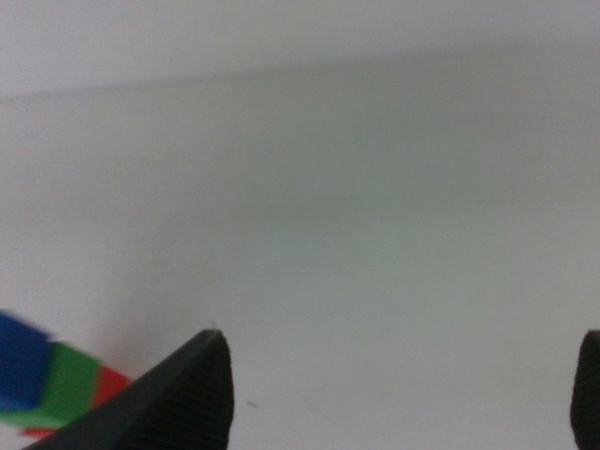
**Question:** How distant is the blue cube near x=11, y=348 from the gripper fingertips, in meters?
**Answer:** 0.327 meters

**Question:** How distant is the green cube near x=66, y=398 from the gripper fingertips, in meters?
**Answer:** 0.349 meters

